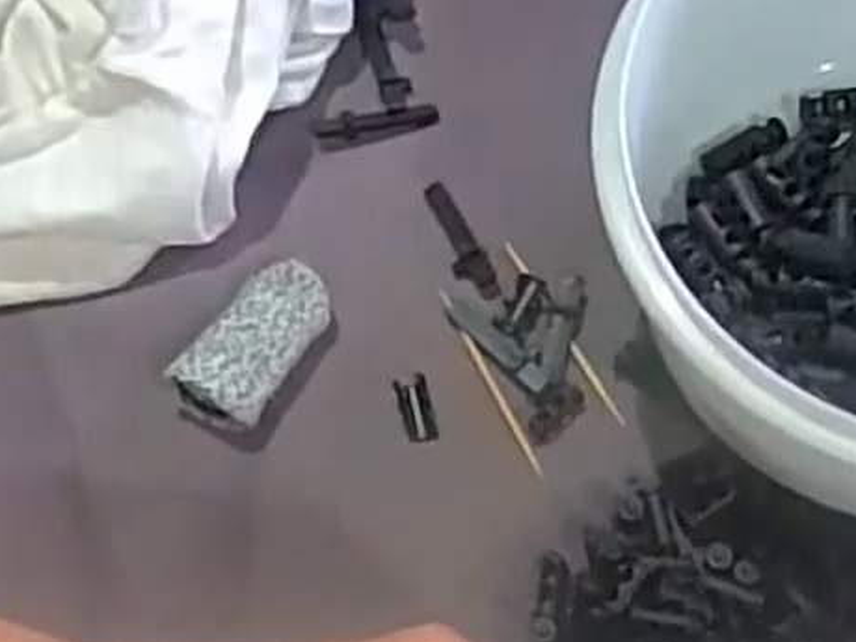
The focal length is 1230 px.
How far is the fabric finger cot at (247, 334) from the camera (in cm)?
32.4
